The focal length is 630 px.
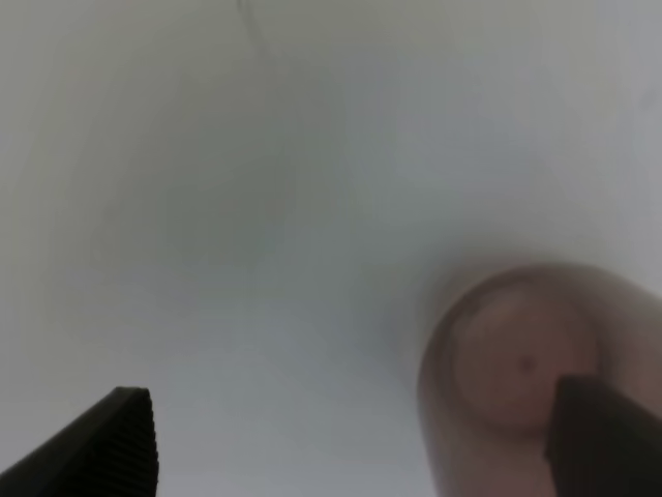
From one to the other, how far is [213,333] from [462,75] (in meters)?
0.087

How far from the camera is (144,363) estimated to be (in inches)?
6.36

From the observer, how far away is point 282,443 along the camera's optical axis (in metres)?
0.164

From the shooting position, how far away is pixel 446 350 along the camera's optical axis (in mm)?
160

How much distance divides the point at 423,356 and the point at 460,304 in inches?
0.64

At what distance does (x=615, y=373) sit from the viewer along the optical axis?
15.8cm

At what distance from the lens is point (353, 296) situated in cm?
15.6

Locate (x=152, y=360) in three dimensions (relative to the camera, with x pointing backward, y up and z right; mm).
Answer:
(-161, -30, -45)

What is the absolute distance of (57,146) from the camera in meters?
0.151

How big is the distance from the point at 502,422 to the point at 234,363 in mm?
70

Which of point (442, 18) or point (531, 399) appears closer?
point (442, 18)

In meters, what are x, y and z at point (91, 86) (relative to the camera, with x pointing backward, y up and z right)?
(-0.147, 0.037, -0.055)

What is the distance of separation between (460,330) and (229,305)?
0.059 m

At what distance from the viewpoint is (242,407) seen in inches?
6.41

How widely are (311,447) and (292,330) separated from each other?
32 millimetres

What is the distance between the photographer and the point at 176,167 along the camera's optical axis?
0.494 ft

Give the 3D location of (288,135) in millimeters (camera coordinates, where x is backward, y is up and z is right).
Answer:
(-148, 26, -10)

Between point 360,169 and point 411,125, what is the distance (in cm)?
1.5

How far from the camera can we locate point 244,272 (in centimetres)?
15.5
